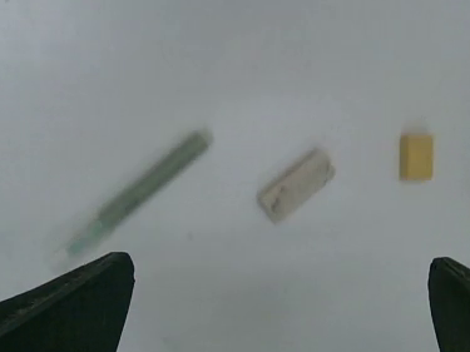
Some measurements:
Find the depth of the tan eraser located at 416,157.
=> I'd estimate 37 centimeters.
Kindly provide the distance between the grey eraser located at 297,183 and the thin green pen located at 139,194.
=> Straight line: 10 centimeters.
What is the longest measurement of the tan eraser located at 416,157?
=> It measures roughly 4 centimeters.
